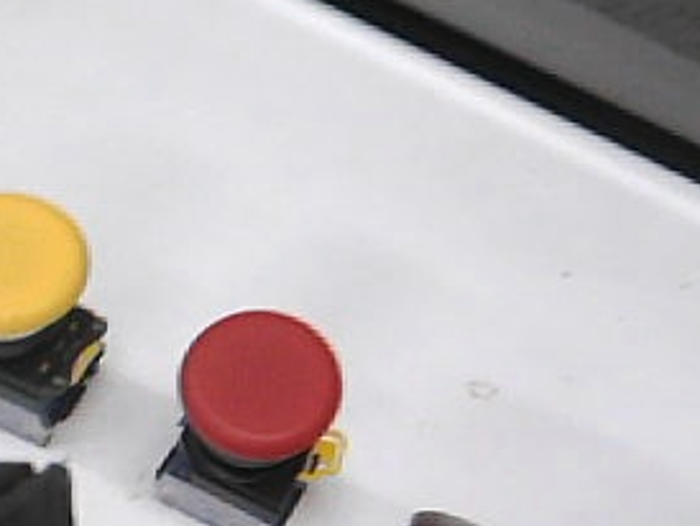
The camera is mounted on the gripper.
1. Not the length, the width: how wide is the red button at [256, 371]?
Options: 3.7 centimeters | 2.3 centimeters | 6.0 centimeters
3.7 centimeters
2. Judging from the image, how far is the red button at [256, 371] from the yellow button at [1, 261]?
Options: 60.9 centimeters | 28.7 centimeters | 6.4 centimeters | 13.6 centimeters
6.4 centimeters
